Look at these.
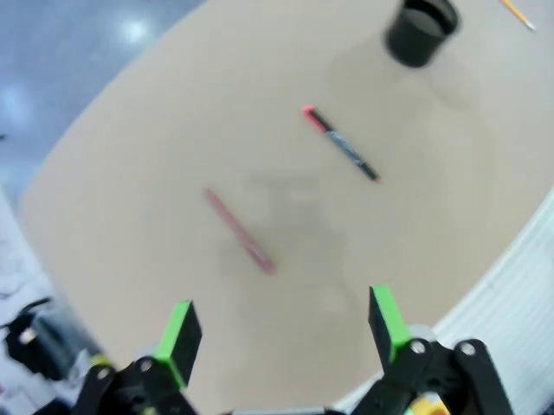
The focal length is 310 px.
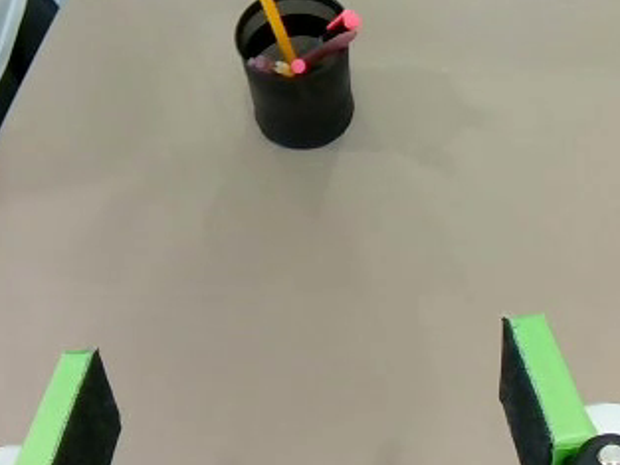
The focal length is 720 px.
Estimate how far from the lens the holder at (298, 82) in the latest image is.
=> It's 0.485 m away.
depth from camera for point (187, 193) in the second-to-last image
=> I'd estimate 0.423 m.
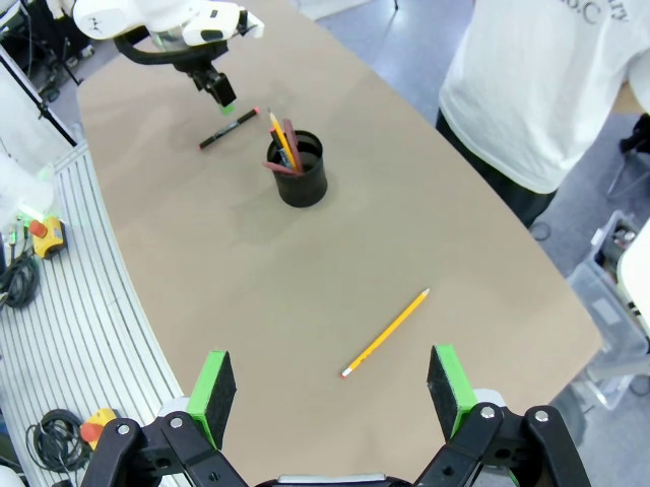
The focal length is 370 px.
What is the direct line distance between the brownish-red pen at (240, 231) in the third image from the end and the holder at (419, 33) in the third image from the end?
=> The distance is about 0.348 m.
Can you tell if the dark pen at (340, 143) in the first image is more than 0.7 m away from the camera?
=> No
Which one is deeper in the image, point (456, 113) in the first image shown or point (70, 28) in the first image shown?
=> Farther: point (70, 28) in the first image shown
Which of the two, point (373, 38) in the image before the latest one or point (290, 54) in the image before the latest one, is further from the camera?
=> Point (373, 38) in the image before the latest one, I'd say.
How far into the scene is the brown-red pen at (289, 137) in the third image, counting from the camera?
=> Maybe 0.519 m.
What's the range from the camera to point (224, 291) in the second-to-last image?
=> The depth is 0.530 m.
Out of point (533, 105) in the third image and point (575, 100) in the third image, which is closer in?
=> Closer: point (575, 100) in the third image
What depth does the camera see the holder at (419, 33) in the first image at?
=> The camera is 0.315 m from the holder at (419, 33) in the first image.
